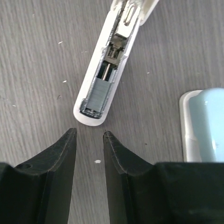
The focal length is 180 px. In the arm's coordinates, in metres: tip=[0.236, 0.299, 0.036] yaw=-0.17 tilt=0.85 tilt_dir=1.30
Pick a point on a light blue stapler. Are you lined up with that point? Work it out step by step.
Light blue stapler: at (211, 123)
Where the gripper would land, going straight down: (87, 130)
Offset right in the image: about 0.091 m
Offset up in the image: about 0.009 m
Image right, in the arm's axes = (cos(yaw), sin(yaw)) = (cos(-0.17), sin(-0.17)) = (0.986, -0.169)
Image up, in the arm's axes = (-sin(yaw), cos(yaw)) = (0.169, 0.986)
Move = offset right * image right + offset up * image up = 0.091 * (0.986, -0.169) + 0.009 * (0.169, 0.986) = (0.091, -0.007) m
Target = tip + move = (0.236, 0.299) + (0.091, -0.007) = (0.327, 0.292) m
Distance to move = sqrt(0.091^2 + (-0.007)^2) = 0.091 m
Lined up (within 0.02 m)? 0.091 >= 0.02, so no
